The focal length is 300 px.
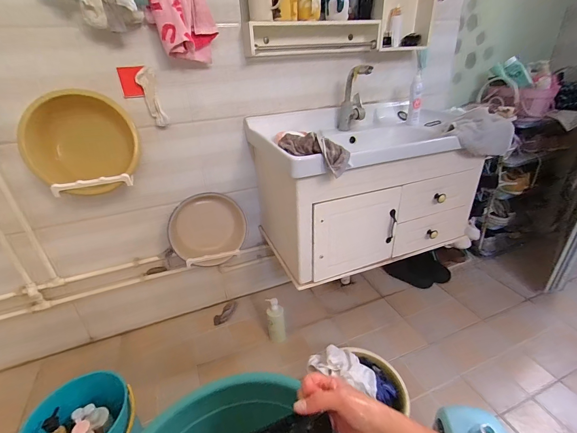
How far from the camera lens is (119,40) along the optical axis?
90.3 centimetres

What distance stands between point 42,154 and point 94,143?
14.0cm

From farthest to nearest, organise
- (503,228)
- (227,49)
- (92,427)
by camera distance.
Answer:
(503,228)
(227,49)
(92,427)

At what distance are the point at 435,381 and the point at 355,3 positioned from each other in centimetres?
146.0

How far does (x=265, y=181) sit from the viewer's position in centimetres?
111.6

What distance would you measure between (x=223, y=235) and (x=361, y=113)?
0.771 m

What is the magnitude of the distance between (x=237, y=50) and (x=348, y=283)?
120.3cm

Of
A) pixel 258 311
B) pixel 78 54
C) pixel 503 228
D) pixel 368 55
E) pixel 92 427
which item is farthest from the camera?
pixel 503 228

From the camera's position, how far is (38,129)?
33.19 inches

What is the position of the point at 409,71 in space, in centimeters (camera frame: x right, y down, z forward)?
(51.9, -62.4, 128.1)

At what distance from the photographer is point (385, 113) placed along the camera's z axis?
1334mm

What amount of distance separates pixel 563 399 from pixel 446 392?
38.0 cm

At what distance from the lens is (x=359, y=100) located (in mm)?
1248

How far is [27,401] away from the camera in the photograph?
1.138 m

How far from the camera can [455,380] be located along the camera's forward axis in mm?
1094

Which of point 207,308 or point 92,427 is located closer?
point 92,427

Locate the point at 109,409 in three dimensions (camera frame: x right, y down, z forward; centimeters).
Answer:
(-50.3, 54.0, 83.5)

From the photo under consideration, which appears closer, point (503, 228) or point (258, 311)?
point (258, 311)

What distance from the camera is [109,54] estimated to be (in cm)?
91.4

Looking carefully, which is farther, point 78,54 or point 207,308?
point 207,308

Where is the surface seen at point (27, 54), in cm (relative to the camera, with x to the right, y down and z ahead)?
(-75.1, -46.7, 85.8)

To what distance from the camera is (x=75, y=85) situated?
932mm

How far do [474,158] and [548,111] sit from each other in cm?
161.3
